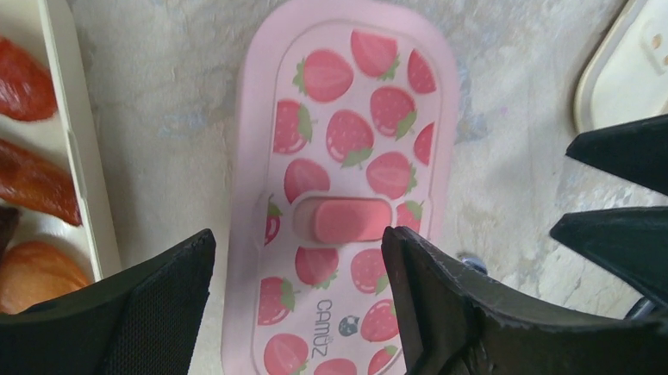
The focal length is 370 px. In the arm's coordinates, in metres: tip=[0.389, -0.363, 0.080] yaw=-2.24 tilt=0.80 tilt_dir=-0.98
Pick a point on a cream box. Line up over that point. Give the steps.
Cream box: at (84, 160)
Spot straight below the gripper: (302, 228)
Error right in the picture ≈ -0.083 m
Error up in the picture ≈ 0.027 m
Picture right, in the arm's axes = (cos(yaw), sin(yaw)) = (cos(-2.24), sin(-2.24)) = (-0.620, -0.784)
Picture up, in the arm's axes = (-sin(yaw), cos(yaw)) = (0.784, -0.620)
Move = error right × picture right + error up × picture up = -0.083 × (-0.620, -0.784) + 0.027 × (0.784, -0.620) = (0.073, 0.048) m
Goal = tip + move = (0.389, -0.363) + (0.073, 0.048) = (0.462, -0.315) m
Length of the move = √(0.073² + 0.048²) = 0.087 m
Lined up before moving (within 0.02 m)? 0.087 ≥ 0.02, so no
